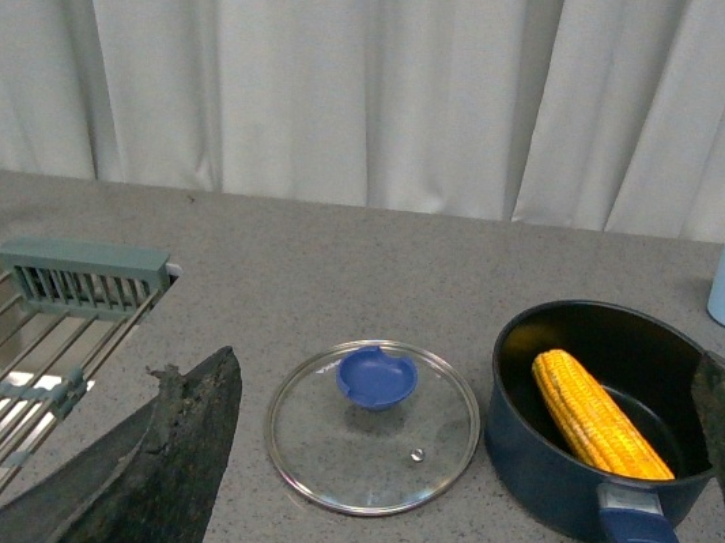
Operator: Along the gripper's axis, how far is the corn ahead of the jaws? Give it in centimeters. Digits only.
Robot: 17.5
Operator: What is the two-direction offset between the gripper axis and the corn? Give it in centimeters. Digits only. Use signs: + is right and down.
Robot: +11.8, +21.1
